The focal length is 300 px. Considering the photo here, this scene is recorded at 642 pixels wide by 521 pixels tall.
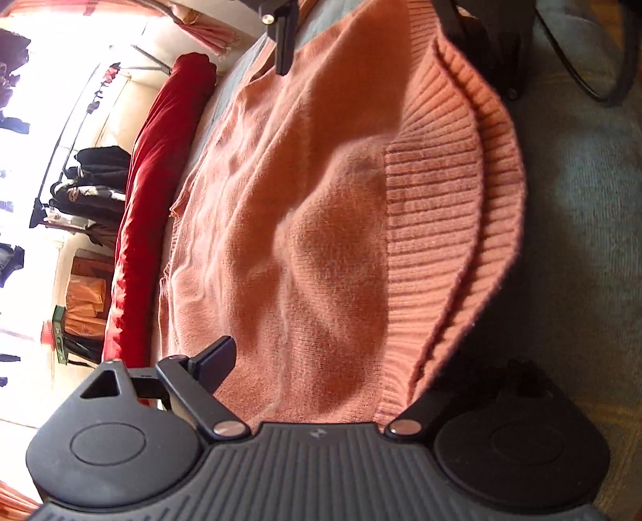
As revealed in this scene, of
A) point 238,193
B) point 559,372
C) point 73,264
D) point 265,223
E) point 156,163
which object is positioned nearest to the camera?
point 559,372

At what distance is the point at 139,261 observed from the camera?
0.594m

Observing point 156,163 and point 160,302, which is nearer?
point 160,302

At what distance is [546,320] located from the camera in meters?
0.085

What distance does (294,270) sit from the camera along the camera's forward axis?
183 mm

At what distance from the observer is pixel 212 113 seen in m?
0.598

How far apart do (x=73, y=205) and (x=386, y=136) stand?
1.582m

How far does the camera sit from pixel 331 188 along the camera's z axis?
162 mm

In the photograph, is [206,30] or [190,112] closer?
[190,112]

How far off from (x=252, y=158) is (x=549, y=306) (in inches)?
10.70

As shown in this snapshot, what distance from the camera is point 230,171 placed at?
326 mm

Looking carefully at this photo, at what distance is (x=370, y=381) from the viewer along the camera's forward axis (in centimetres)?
13.5

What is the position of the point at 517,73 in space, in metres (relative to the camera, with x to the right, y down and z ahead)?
(0.099, -0.097, 0.099)

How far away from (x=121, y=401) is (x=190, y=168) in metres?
0.647

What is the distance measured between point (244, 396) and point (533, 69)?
0.274 meters

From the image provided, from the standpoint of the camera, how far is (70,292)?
126.1cm

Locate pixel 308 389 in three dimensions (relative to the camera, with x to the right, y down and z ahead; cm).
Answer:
(-0.5, 6.9, 16.0)

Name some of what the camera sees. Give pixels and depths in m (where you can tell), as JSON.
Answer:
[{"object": "grey-blue bed cover", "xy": [582, 200]}, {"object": "rolled red blanket", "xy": [157, 180], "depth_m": 0.625}, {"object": "salmon-pink knitted sweater", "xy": [313, 200], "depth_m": 0.172}, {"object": "black cable", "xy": [582, 80]}]
